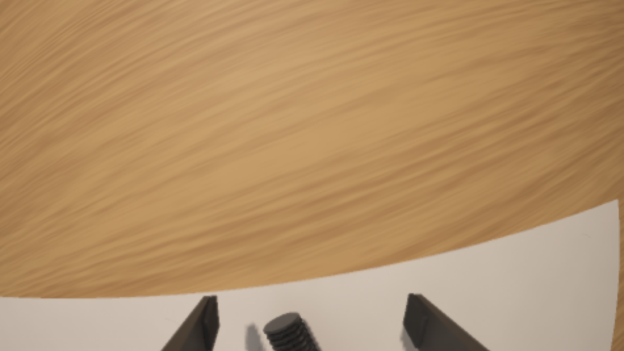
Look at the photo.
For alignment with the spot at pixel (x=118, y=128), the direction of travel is left.
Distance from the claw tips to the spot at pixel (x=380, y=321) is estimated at 42 millimeters.
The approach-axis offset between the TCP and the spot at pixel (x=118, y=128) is 51 millimeters.
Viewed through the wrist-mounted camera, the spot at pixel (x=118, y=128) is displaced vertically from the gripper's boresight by 59 millimeters up.
